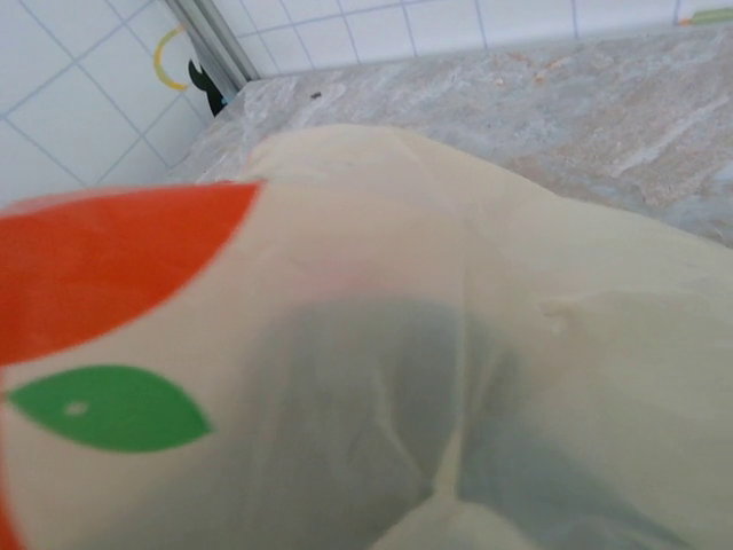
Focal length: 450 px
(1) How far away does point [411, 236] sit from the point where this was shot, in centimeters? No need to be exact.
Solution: Roughly 24 centimeters.
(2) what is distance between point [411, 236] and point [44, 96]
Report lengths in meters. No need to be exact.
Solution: Roughly 0.43 meters.
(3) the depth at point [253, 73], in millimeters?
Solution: Roughly 591 millimeters.
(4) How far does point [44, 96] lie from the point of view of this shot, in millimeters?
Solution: Roughly 442 millimeters.
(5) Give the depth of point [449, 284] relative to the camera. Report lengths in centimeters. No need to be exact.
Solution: Roughly 22 centimeters.
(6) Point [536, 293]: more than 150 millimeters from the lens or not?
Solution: Yep.
